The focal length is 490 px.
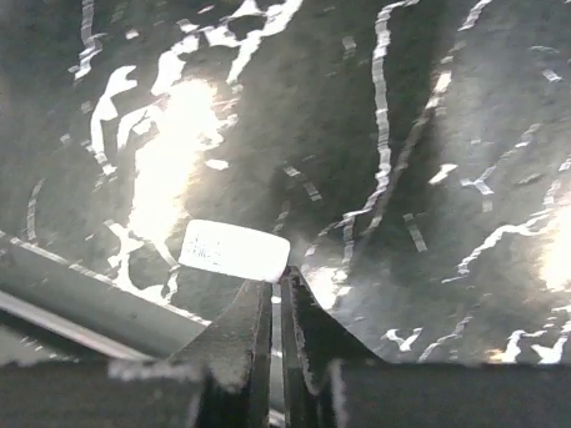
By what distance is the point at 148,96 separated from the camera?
173mm

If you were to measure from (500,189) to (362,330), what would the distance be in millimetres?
71

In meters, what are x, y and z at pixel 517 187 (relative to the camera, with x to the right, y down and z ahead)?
(0.076, -0.009, 0.161)

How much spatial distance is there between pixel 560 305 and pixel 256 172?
116mm

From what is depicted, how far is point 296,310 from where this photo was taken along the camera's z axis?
0.106 metres

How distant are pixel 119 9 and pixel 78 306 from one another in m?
0.130

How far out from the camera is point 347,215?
17.3 centimetres

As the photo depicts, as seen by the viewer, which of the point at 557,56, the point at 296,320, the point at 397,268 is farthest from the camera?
the point at 397,268

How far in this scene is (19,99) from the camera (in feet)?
0.595

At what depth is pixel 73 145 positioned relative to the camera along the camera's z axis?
18.3cm

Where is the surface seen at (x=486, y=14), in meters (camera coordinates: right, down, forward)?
(0.061, -0.060, 0.147)

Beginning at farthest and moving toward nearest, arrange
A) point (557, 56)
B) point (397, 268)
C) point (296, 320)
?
1. point (397, 268)
2. point (557, 56)
3. point (296, 320)

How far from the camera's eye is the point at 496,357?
0.588 ft

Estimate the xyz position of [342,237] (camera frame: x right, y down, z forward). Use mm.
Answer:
(21, 8, 176)

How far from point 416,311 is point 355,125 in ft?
0.235

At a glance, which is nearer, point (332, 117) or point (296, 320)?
point (296, 320)

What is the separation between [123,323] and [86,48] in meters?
0.116

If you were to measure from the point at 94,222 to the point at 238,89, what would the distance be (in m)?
0.079

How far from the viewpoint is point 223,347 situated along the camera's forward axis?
86 millimetres

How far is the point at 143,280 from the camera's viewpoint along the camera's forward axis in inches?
7.69

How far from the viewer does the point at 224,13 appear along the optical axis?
0.160 metres

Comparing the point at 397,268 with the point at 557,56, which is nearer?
the point at 557,56
